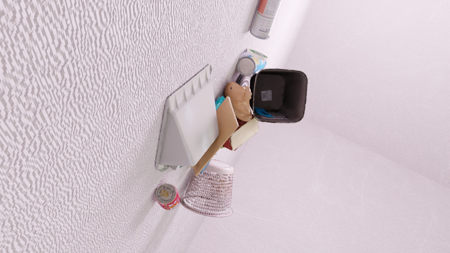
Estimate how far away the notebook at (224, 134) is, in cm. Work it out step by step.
Edges: (229, 97), (196, 175)
Physical span: about 25.2 cm
Span in the image = sqrt((229 - 196)^2 + (175 - 97)^2) = 85 px
Focal length: about 320 px
Depth = focal length * physical span / span in the image = 320 * 25.2 / 85 = 94.9 cm
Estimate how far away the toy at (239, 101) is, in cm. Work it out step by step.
Edges: (237, 83), (237, 118)
Physical span: about 12.5 cm
Span in the image = 118 - 83 = 35 px
Depth = focal length * physical span / span in the image = 320 * 12.5 / 35 = 114.3 cm
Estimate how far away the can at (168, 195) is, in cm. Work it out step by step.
Edges: (167, 183), (167, 209)
Physical span: about 7.9 cm
Span in the image = 209 - 183 = 26 px
Depth = focal length * physical span / span in the image = 320 * 7.9 / 26 = 97.2 cm
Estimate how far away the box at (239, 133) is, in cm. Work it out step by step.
Edges: (252, 118), (235, 149)
Physical span: about 14.2 cm
Span in the image = sqrt((252 - 235)^2 + (149 - 118)^2) = 35 px
Depth = focal length * physical span / span in the image = 320 * 14.2 / 35 = 129.8 cm
